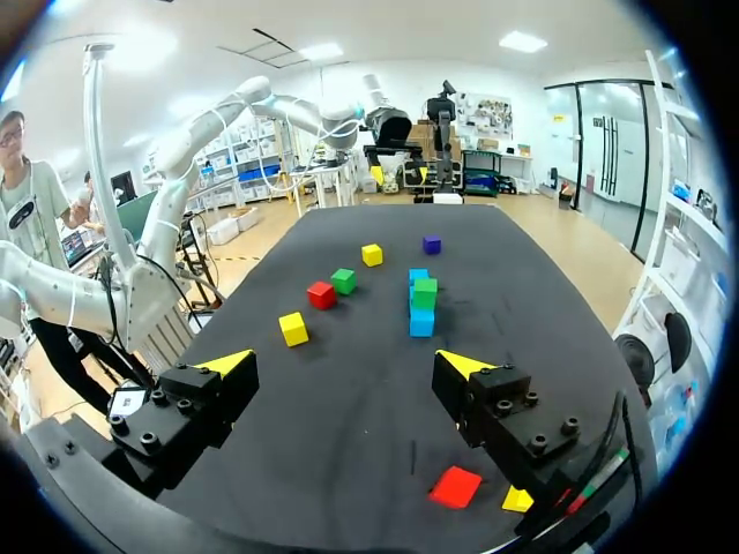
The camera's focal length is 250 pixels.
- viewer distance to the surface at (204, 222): 3.73 metres
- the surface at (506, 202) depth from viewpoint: 3.11 metres
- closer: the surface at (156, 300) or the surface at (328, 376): the surface at (328, 376)
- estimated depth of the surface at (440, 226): 0.61 metres
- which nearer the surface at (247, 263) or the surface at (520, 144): the surface at (247, 263)
